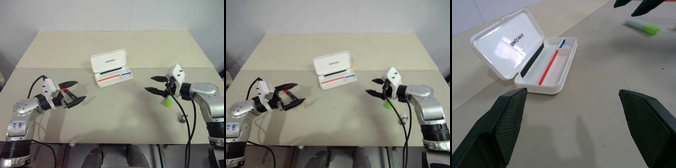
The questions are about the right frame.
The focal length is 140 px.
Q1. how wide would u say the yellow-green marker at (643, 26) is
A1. About 2.6 centimeters.

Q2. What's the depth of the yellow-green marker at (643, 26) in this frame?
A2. About 39.2 centimeters.

